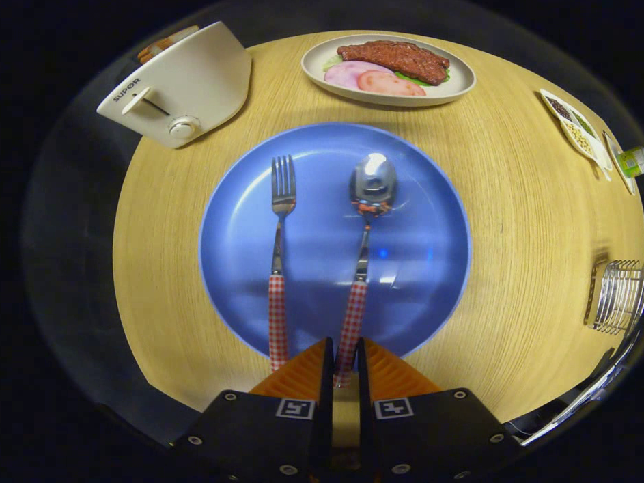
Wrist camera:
In terms of distance to the camera, which is greater: point (x=229, y=145) or the blue plate at (x=429, y=270)?
point (x=229, y=145)
How far is it from point (x=246, y=167) over to the spoon at (x=369, y=214)?
0.112 m
How far back from the lens is the round wooden table at (x=518, y=221)?
0.148 m
Give me the depth of the spoon at (x=369, y=214).
0.167 m
What's the camera depth reading for point (x=469, y=307)?
0.156 m
the camera and the fork at (x=277, y=257) more than 0.1 m apart? Yes or no?
yes
What depth does the camera see point (x=231, y=290) at?
0.182 m
